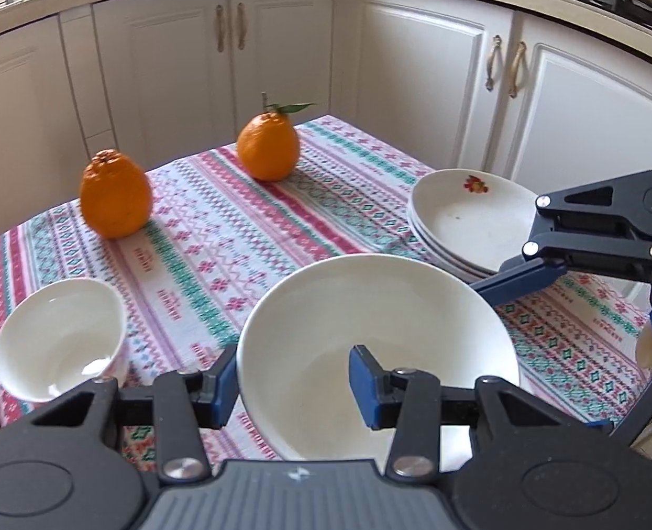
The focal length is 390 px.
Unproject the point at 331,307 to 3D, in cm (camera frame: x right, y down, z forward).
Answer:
(0.2, 1.9, 18.0)

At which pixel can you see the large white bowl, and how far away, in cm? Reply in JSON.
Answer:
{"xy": [376, 328], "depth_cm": 18.3}

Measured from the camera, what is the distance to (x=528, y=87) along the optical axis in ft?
2.482

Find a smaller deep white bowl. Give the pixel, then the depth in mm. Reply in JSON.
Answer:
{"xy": [59, 344], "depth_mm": 250}

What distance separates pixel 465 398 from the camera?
98 millimetres

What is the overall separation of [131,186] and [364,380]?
0.321 metres

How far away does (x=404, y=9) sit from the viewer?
895 millimetres

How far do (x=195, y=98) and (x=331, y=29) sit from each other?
52.3cm

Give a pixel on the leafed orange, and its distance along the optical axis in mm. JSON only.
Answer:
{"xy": [268, 147], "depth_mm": 433}

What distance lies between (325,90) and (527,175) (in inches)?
30.00

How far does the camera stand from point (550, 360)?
0.293 meters

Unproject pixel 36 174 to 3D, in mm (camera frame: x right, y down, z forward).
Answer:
(-758, -240, 803)

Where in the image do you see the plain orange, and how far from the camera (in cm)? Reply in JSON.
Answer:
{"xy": [115, 194], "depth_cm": 33.3}

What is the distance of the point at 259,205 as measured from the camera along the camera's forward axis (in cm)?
43.1

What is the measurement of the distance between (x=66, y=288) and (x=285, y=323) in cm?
20.2

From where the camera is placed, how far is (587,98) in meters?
0.647

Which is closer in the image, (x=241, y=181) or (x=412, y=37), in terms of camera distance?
(x=241, y=181)

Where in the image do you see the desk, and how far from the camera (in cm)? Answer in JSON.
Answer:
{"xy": [208, 244], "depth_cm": 37.7}

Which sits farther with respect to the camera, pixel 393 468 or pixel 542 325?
pixel 542 325

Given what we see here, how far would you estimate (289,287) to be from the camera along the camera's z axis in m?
0.169

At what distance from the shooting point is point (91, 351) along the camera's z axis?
0.265m

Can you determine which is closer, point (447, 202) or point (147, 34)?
point (447, 202)
